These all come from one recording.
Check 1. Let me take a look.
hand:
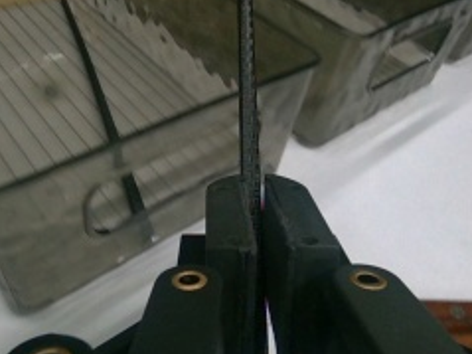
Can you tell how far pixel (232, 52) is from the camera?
23.6 cm.

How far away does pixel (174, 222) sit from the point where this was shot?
19.8 cm.

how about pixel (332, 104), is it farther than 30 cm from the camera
No.

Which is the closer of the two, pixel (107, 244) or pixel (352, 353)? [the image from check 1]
Pixel (352, 353).

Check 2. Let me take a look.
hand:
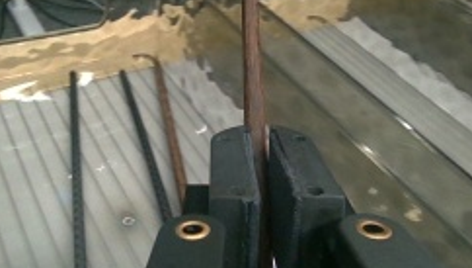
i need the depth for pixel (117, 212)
21.3 cm.

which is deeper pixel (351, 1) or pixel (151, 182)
Pixel (351, 1).

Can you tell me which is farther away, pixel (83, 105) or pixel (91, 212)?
Pixel (83, 105).

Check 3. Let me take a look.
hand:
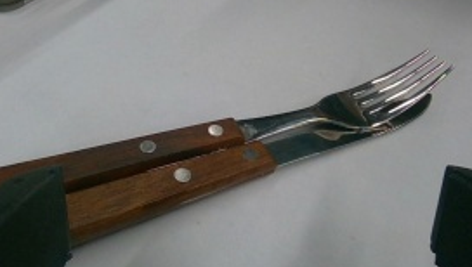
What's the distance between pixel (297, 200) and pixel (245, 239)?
2.8 cm.

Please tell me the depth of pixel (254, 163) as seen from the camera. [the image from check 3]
14.0 cm.

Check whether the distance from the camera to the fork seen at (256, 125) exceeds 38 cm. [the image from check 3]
No.

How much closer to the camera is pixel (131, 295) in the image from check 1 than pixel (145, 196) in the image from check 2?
4.0 cm.

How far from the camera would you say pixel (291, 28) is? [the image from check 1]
23.5 cm.

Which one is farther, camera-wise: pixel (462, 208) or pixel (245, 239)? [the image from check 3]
Pixel (245, 239).

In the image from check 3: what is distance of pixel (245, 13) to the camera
22.3 cm.

